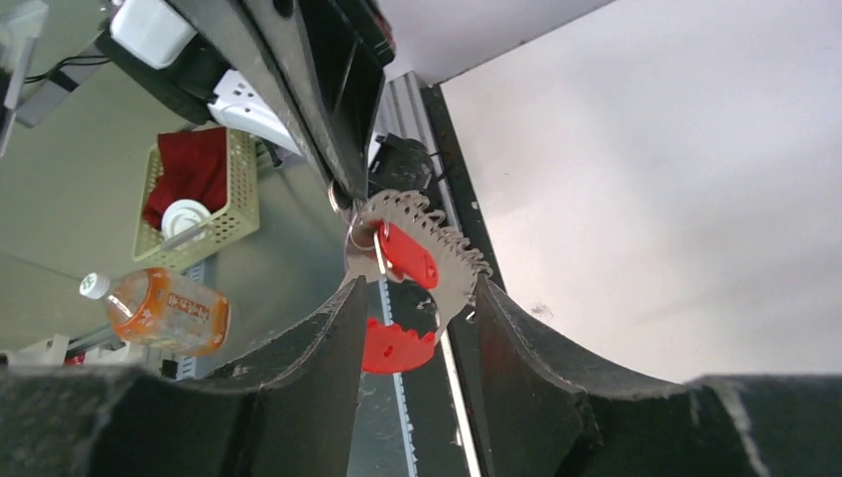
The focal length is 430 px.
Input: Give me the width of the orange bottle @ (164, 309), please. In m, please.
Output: 0.104 m
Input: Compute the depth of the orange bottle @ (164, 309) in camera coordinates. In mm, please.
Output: 566 mm
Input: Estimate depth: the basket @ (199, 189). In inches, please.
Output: 30.9 in
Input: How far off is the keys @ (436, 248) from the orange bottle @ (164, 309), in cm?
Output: 50.3 cm
